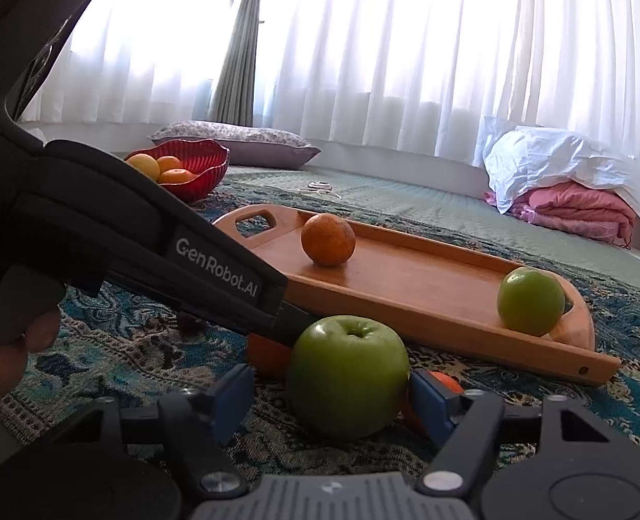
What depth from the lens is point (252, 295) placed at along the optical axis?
118 mm

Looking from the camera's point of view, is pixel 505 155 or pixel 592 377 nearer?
pixel 592 377

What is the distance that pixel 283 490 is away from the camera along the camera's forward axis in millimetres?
54

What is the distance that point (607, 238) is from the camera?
1.162 metres

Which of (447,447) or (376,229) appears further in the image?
(376,229)

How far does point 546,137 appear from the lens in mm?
1276

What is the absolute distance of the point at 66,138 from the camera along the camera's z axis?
1.109 metres

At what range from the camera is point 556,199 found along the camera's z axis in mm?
1181

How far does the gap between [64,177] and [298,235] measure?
403 mm

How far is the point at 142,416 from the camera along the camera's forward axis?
81 millimetres

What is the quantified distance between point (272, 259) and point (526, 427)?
309 millimetres

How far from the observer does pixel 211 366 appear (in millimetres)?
198

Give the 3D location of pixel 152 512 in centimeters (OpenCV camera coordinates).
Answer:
(-2.6, 3.8, 4.5)

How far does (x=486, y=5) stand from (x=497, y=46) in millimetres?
225

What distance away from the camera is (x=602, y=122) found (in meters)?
1.350

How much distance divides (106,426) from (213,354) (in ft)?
0.468

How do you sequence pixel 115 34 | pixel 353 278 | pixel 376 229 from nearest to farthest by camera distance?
1. pixel 353 278
2. pixel 376 229
3. pixel 115 34

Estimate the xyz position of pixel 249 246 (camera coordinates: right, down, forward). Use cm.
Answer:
(-7.2, -1.4, 38.6)

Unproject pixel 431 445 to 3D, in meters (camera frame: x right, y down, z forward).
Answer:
(0.052, 0.086, 0.158)

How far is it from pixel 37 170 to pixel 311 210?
62.4 centimetres

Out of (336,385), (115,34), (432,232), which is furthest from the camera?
(115,34)

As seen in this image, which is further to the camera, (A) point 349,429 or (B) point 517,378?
(B) point 517,378

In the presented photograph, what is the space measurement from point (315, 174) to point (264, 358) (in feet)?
4.360
